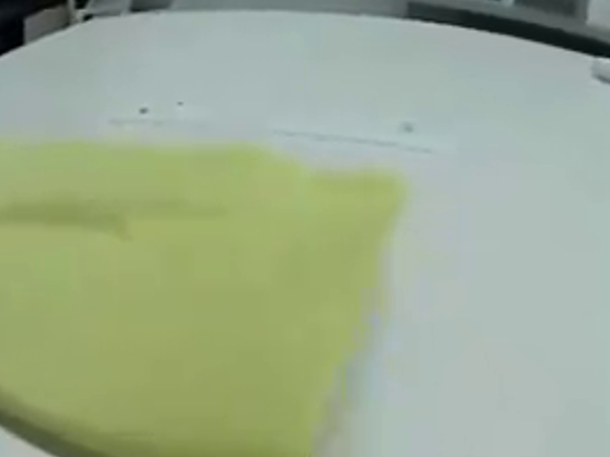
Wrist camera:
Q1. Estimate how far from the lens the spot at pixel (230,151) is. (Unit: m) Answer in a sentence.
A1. In camera coordinates, the spot at pixel (230,151) has a depth of 0.33 m.

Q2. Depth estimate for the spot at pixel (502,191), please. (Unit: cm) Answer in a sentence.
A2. The spot at pixel (502,191) has a depth from the camera of 31 cm.

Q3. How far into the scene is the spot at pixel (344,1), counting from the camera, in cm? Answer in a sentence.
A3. The range from the camera to the spot at pixel (344,1) is 237 cm.

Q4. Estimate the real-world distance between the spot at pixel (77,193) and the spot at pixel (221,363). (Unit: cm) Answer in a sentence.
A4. From the spot at pixel (77,193) to the spot at pixel (221,363) it is 17 cm.

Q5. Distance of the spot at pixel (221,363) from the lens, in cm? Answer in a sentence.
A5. The depth of the spot at pixel (221,363) is 17 cm.

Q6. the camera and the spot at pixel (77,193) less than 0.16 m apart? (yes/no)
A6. No.

